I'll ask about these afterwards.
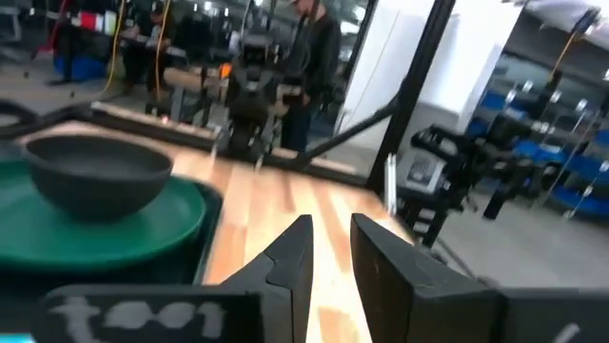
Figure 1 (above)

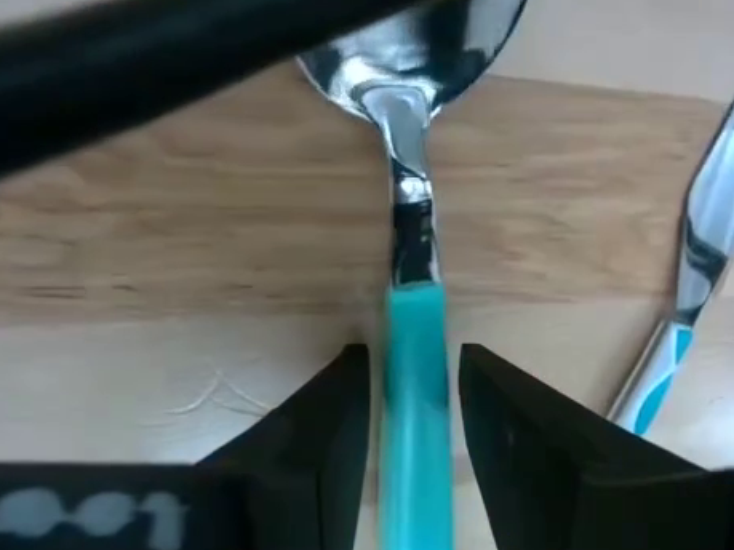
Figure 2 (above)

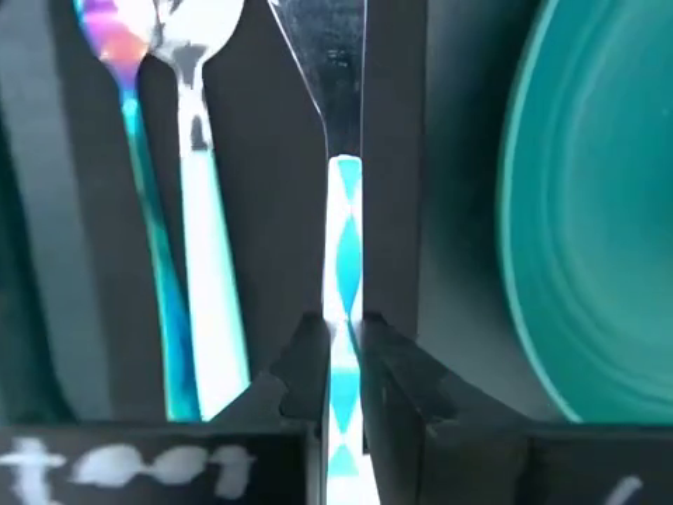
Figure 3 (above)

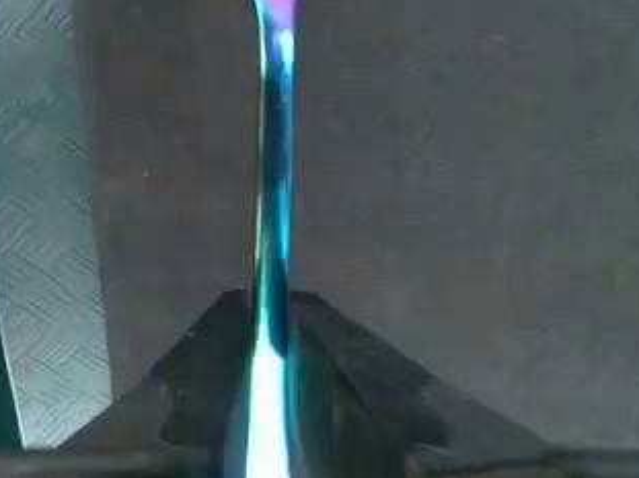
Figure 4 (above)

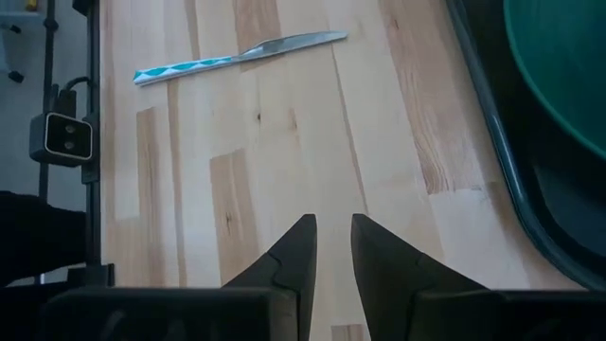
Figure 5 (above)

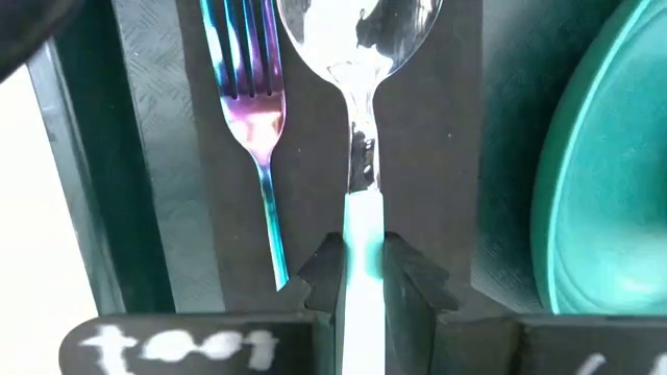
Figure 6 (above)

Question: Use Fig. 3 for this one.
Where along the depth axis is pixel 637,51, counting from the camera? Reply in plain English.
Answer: The range from the camera to pixel 637,51 is 6.6 inches.

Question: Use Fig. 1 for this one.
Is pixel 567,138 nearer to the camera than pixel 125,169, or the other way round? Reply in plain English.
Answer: Between pixel 125,169 and pixel 567,138, the lens is nearest to pixel 125,169.

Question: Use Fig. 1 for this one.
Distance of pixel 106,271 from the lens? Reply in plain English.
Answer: Judging by eye, pixel 106,271 is 11.4 inches from the camera.

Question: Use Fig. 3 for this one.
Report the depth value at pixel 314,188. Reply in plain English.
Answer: The depth at pixel 314,188 is 6.6 inches.

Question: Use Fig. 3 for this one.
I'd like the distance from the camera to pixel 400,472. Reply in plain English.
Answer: Measured from the camera, pixel 400,472 is 2.7 inches away.

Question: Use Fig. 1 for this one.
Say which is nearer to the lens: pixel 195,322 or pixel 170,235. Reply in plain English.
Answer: Of pixel 195,322 and pixel 170,235, the shallower in depth is pixel 195,322.

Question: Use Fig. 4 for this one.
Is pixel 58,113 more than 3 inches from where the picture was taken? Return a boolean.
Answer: True

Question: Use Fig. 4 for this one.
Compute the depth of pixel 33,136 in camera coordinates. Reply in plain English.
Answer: From the lens, pixel 33,136 is about 4.6 inches away.

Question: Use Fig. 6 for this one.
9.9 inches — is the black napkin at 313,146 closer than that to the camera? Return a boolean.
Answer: True

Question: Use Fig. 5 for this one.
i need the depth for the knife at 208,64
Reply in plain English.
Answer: The knife at 208,64 sits 11.8 inches from the camera.

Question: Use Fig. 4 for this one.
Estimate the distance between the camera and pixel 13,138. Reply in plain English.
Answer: The depth at pixel 13,138 is 4.6 inches.

